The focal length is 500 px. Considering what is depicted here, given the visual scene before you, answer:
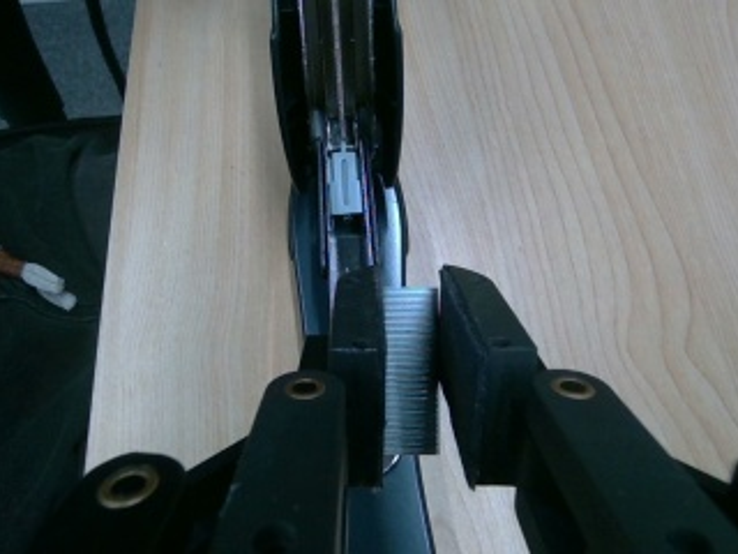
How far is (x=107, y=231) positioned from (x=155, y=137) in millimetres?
98

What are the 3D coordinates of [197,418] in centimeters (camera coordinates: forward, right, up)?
(20.1, -6.9, -5.7)

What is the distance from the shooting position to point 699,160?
0.820 feet

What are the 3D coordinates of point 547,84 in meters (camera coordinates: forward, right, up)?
(0.270, 0.097, 0.104)

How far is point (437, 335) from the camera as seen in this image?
0.342 ft

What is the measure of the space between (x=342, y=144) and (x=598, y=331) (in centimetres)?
13.4

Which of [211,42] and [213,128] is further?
[211,42]

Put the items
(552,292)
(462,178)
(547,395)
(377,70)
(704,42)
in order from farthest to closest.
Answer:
1. (704,42)
2. (462,178)
3. (552,292)
4. (377,70)
5. (547,395)

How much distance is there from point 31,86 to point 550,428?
53.9 centimetres

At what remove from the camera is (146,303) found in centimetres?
22.1

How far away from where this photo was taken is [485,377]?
76 millimetres

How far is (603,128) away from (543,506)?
9.40 inches

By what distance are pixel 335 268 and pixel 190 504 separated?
5.06 inches

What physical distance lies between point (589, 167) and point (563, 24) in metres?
0.100

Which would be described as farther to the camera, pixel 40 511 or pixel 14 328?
pixel 14 328

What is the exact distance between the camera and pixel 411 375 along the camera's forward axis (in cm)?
10.2

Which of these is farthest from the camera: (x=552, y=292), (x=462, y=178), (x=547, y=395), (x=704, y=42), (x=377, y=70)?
(x=704, y=42)

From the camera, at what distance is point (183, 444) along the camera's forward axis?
198 mm

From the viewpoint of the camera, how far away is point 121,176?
248mm

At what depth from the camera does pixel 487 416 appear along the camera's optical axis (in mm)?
77

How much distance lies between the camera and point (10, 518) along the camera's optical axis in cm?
24.8

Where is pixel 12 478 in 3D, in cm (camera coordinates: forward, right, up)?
(25.6, -18.4, -10.5)

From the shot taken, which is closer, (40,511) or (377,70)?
(377,70)
